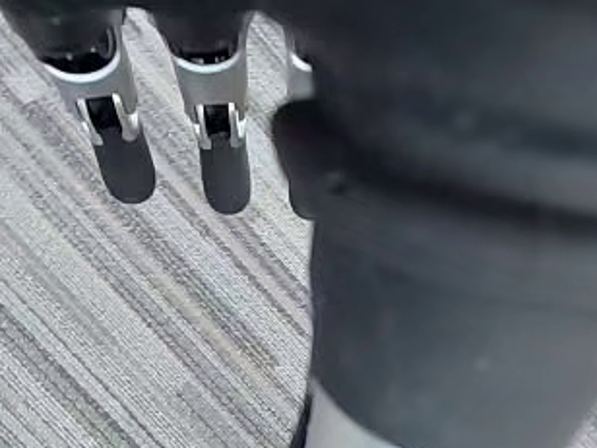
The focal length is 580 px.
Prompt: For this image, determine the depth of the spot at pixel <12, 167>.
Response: 59.4 centimetres

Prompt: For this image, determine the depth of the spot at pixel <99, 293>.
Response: 57.7 centimetres

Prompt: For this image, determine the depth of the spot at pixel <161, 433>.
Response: 54.5 centimetres

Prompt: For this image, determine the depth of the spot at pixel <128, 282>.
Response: 59.1 centimetres

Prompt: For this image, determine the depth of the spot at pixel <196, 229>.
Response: 63.8 centimetres

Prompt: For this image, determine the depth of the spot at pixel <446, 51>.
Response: 5.3 centimetres

